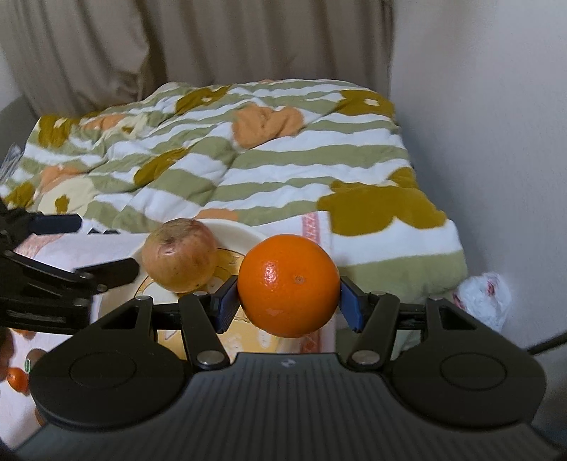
Q: the camera and point (363, 237) less than 90 centimetres apart?
A: yes
Q: Which one is deeper in the image, point (206, 141) or point (241, 243)?
A: point (206, 141)
Q: Is distance camera to point (144, 162) smaller than 200 centimetres?
A: yes
Q: How far off is point (72, 175) from whoever took this picture in cm? Digits only.
A: 73.0
